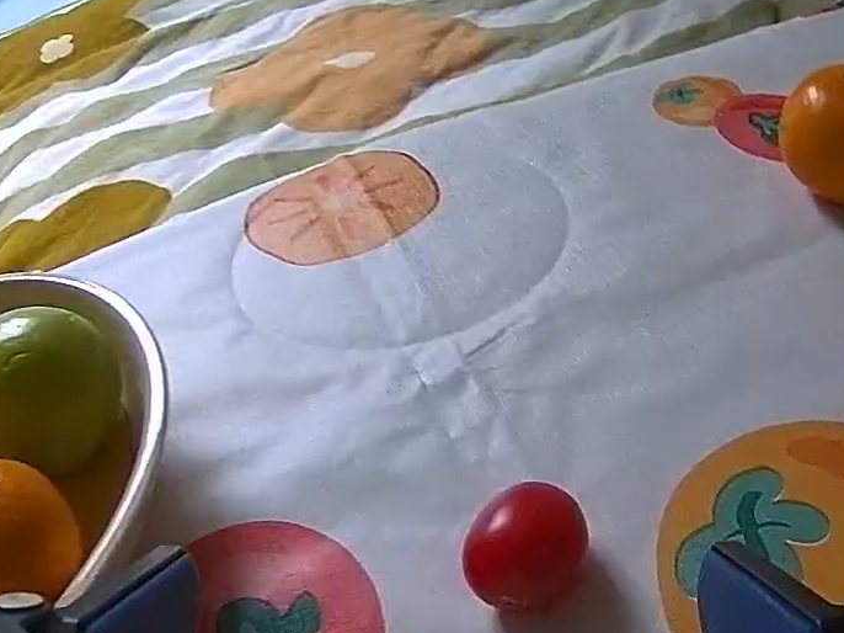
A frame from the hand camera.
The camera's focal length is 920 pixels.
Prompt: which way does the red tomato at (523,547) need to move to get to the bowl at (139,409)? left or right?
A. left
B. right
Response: A.

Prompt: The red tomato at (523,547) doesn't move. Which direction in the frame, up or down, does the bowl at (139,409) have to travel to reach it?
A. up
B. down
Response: B.

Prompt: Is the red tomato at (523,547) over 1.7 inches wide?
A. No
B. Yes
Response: A.

